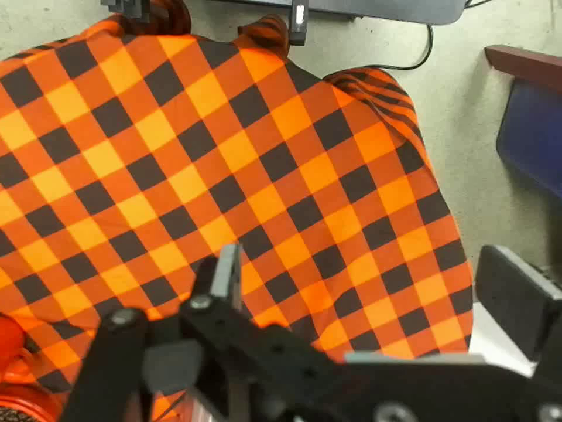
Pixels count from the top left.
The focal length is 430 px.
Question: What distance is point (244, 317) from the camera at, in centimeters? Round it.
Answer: about 11 cm

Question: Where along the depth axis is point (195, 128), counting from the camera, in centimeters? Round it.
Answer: about 54 cm

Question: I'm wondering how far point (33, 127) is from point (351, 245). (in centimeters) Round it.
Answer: about 45 cm

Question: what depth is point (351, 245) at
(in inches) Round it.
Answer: about 24 in

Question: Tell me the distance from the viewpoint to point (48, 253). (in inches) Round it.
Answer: about 24 in

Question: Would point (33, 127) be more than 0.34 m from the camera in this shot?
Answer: yes

